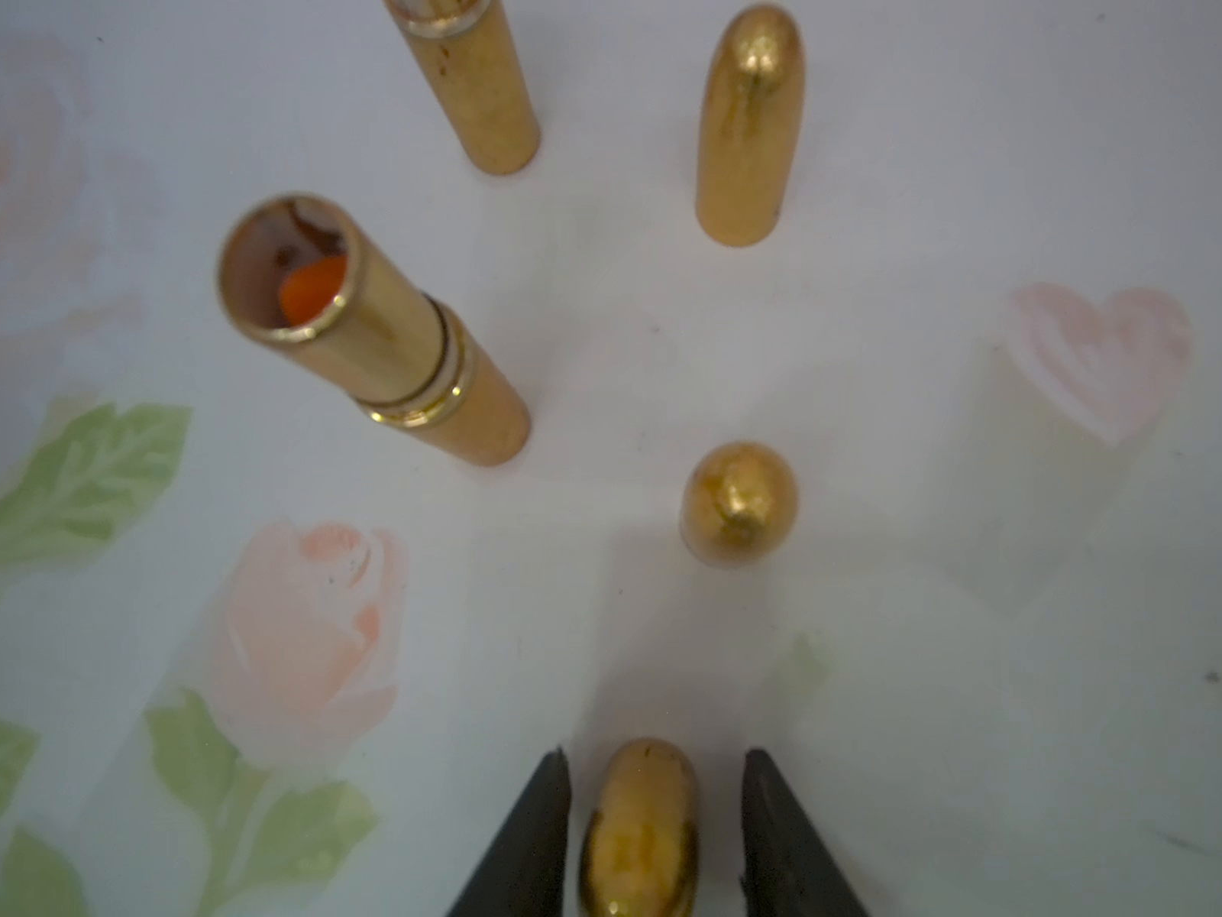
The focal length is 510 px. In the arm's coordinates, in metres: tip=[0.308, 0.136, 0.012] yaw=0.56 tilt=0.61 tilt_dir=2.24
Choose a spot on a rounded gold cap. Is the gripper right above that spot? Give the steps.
Rounded gold cap: at (640, 825)
Where the gripper would land: (656, 772)
Error right in the image ~ -0.001 m
Error up in the image ~ 0.001 m
Image right, in the arm's axes = (cos(yaw), sin(yaw)) = (cos(0.56), sin(0.56)) = (0.847, 0.531)
Image up, in the arm's axes = (-sin(yaw), cos(yaw)) = (-0.531, 0.847)
Move = error right * image right + error up * image up = -0.001 * (0.847, 0.531) + 0.001 * (-0.531, 0.847) = (-0.001, 0.000) m
Target = tip + move = (0.308, 0.136) + (-0.001, 0.000) = (0.307, 0.136) m
Distance to move = sqrt((-0.001)**2 + 0.000**2) = 0.001 m
Lined up (within 0.02 m)? 0.001 < 0.02, so yes
